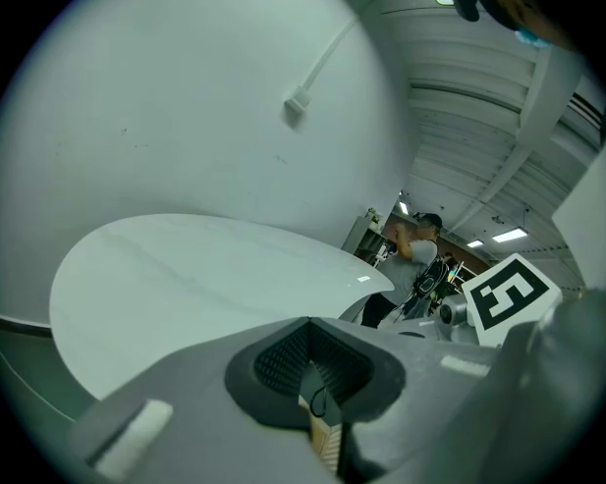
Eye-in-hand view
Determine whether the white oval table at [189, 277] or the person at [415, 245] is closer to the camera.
the white oval table
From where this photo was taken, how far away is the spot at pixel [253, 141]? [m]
0.493 m
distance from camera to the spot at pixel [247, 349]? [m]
0.063 m
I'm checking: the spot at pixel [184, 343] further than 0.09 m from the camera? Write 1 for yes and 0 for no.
1
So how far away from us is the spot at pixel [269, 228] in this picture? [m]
0.702 m
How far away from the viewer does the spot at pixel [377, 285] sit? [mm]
606 mm
